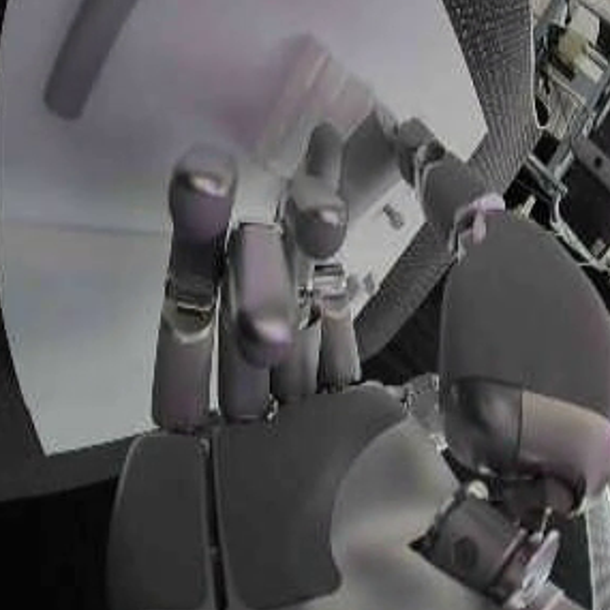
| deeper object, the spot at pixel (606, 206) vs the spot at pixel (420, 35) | The spot at pixel (606, 206). |
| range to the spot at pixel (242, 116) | 4.6 inches. |
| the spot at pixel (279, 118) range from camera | 4.7 inches. |
